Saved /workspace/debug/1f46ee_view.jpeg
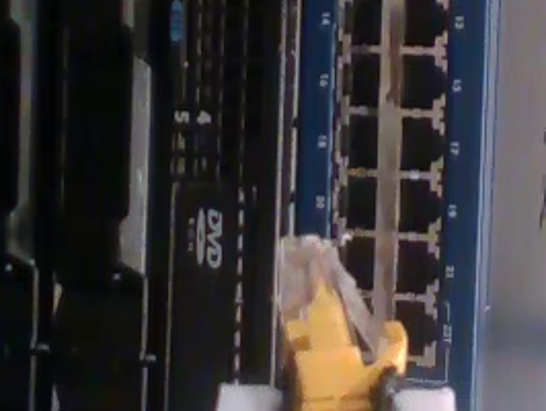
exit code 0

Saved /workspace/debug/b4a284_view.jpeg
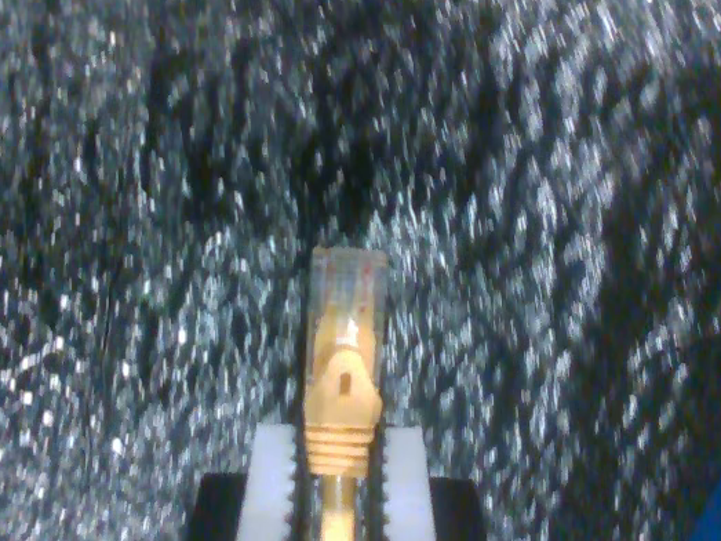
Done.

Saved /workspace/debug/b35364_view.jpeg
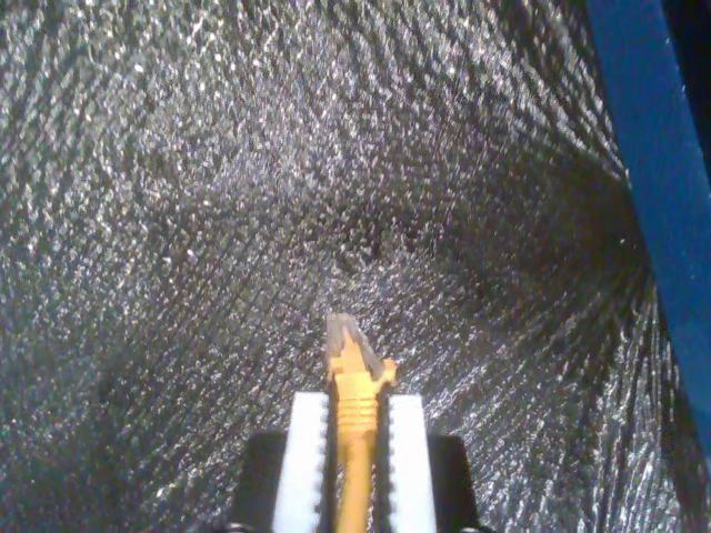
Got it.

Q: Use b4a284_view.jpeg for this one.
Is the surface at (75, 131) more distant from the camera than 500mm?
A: No.
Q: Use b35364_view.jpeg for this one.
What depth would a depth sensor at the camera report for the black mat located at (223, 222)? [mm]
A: Approx. 360mm.
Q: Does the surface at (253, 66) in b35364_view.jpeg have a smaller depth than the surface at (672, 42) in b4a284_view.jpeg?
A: No.
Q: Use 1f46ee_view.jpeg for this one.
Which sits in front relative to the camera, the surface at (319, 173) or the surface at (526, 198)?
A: The surface at (319, 173).
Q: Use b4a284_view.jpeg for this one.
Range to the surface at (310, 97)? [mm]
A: Approx. 203mm.
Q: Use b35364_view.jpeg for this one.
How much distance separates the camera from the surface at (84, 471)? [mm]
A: Approx. 341mm.
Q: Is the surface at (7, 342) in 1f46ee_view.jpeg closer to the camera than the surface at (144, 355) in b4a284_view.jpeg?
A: No.
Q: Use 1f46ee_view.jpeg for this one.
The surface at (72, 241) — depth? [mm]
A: Approx. 300mm.
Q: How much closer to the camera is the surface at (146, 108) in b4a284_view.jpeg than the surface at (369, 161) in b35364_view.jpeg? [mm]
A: 178mm.
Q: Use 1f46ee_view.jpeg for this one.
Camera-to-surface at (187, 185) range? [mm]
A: Approx. 293mm.
